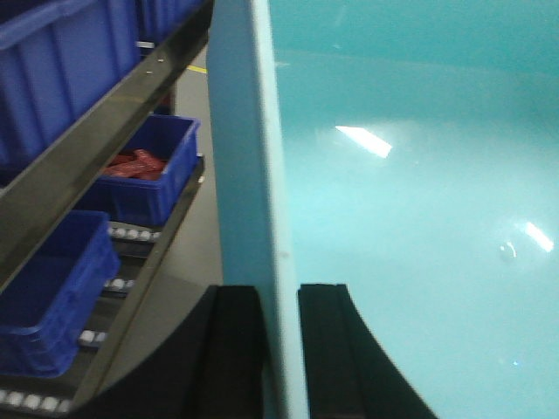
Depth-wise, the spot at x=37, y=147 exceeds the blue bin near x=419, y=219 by 0.279 m.
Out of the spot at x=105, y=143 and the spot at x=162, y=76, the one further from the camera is the spot at x=162, y=76.
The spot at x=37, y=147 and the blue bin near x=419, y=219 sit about 0.446 m from each other.
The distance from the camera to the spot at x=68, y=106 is 0.553 m.
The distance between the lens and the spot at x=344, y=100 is 0.236 m.
